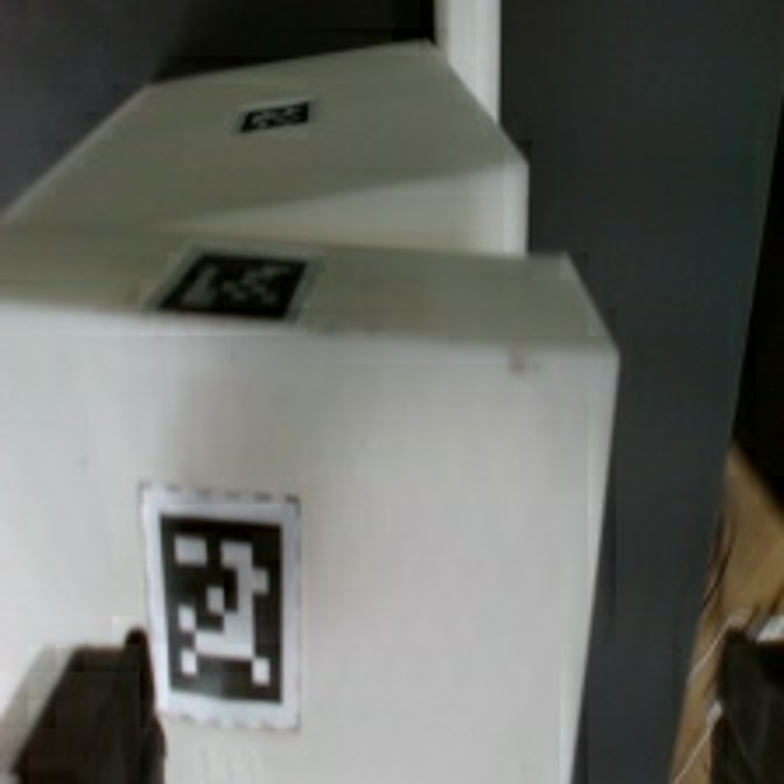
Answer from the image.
[INFO] width of the square tag located at (222, 568) in scene: 23 mm
